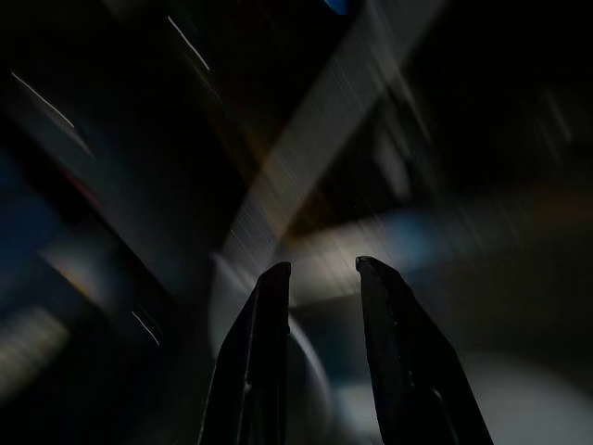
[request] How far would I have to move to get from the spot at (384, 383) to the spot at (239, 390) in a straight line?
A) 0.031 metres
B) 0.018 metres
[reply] A
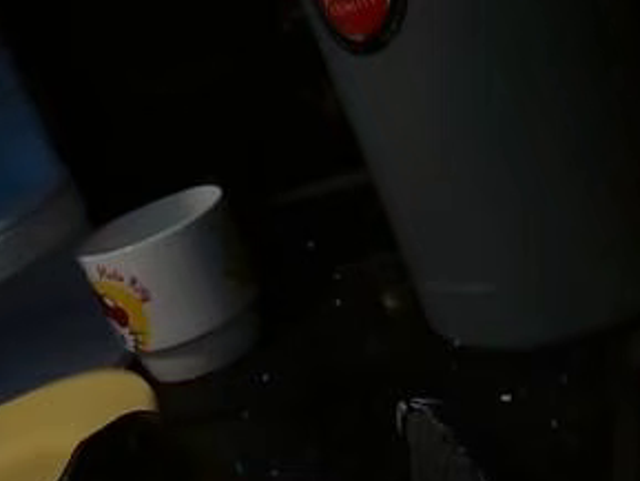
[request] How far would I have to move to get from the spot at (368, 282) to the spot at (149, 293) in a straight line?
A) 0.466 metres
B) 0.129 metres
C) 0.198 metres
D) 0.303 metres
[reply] B
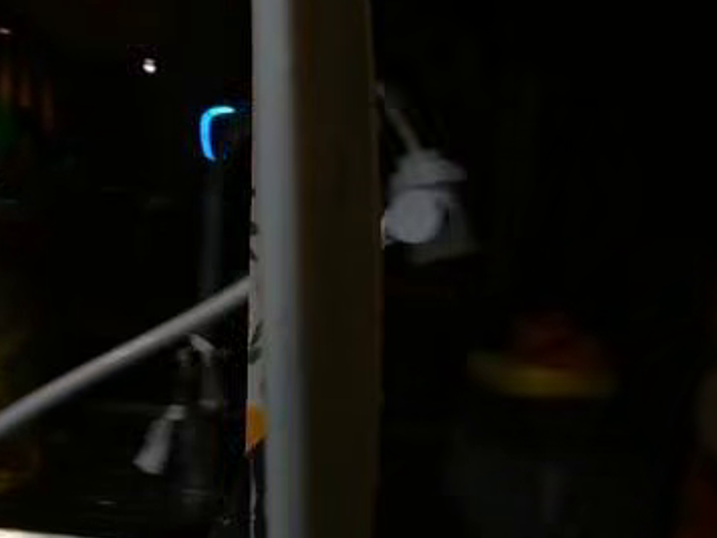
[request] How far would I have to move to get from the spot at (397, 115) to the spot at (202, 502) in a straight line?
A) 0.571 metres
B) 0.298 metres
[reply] B
